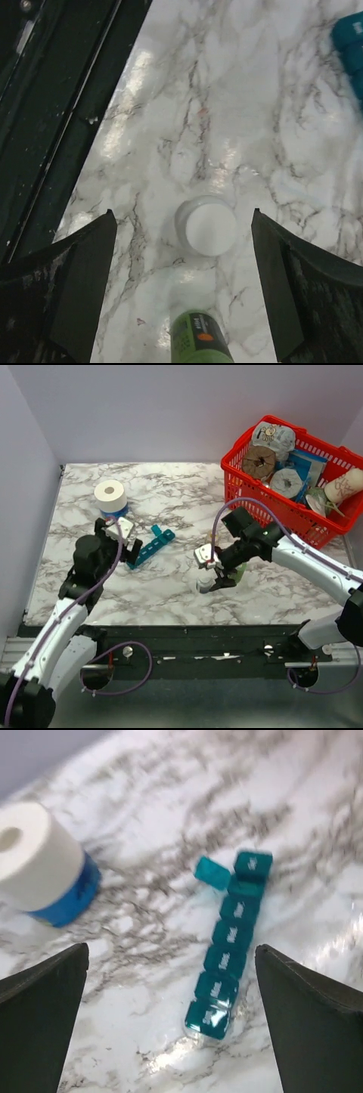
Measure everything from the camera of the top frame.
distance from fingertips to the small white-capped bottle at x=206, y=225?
2.7 inches.
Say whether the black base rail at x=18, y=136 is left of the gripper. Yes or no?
Yes.
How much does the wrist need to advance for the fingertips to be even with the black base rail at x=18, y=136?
5.6 inches.
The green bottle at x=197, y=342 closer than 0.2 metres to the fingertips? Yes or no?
Yes.
